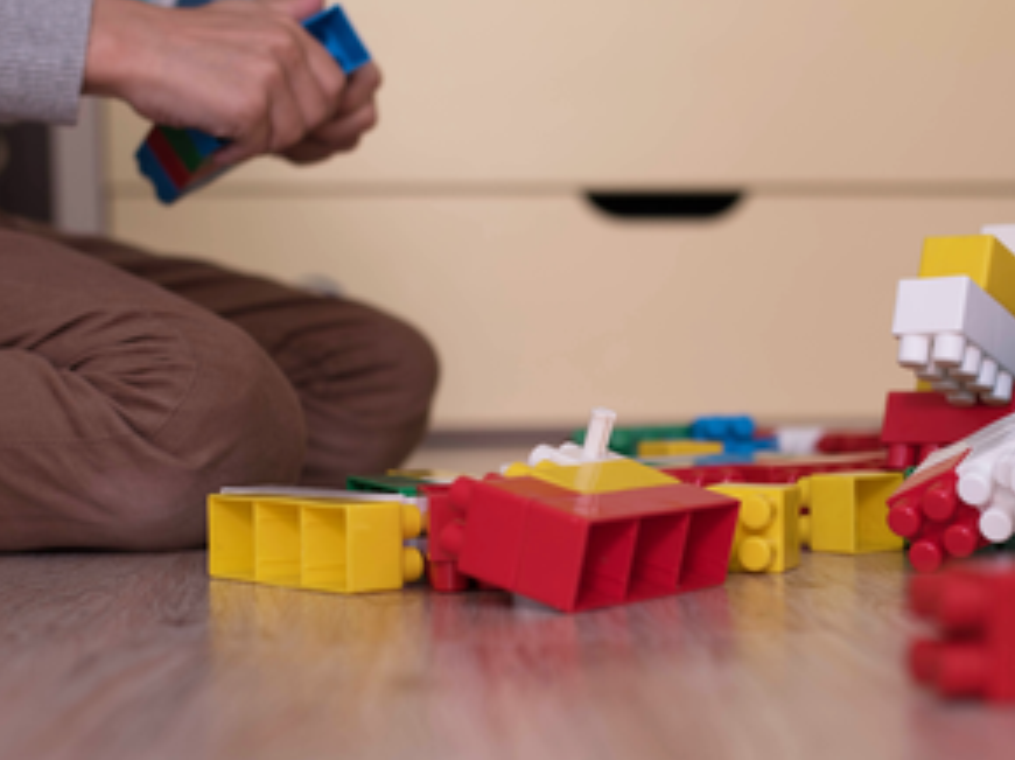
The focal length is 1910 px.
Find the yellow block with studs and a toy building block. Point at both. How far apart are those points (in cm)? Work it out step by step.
Yellow block with studs: pixel (316, 541), depth ≈ 69.7 cm
Toy building block: pixel (586, 541), depth ≈ 61.5 cm
Offset in the image plane ≈ 10.0 cm
Depth offset = 69.7 − 61.5 = 8.2 cm
Total distance = √(offset in the image plane² + depth offset²) = √(10.0² + 8.2²) = 12.9 cm
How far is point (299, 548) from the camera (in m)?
0.70
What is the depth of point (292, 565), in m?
0.71
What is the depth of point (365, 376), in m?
1.14
